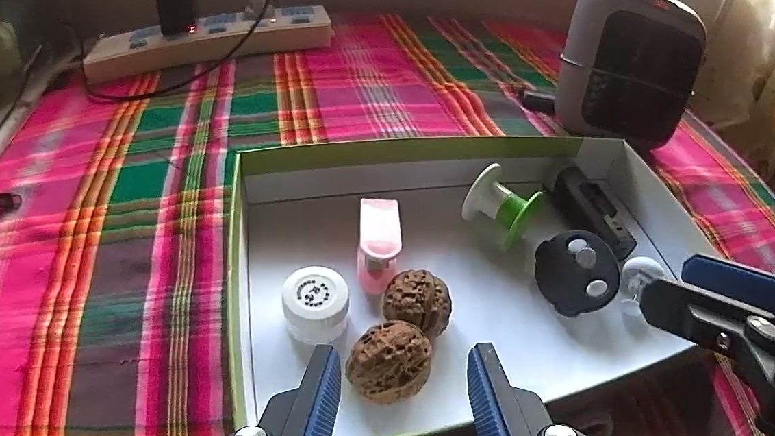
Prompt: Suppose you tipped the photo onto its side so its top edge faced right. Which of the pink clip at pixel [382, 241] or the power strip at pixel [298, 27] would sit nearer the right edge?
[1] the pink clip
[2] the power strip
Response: [2] the power strip

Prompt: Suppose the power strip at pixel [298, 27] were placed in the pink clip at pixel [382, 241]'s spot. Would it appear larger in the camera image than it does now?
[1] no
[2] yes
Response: [2] yes

